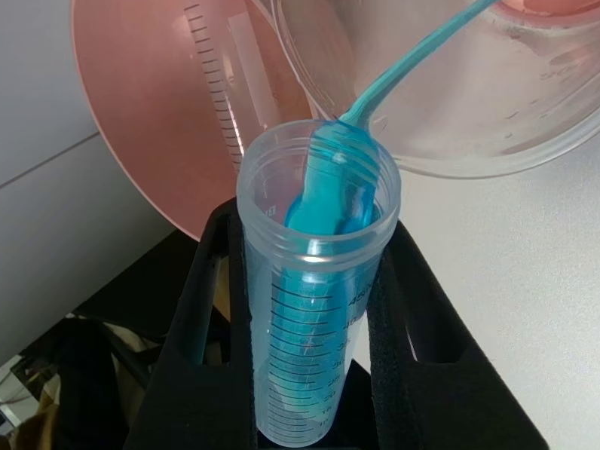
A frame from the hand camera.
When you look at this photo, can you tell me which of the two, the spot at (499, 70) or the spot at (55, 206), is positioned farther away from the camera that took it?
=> the spot at (55, 206)
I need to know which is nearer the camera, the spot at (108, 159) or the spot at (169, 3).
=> the spot at (169, 3)
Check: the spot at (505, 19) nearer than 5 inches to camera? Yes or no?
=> no
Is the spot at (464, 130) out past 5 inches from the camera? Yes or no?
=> yes
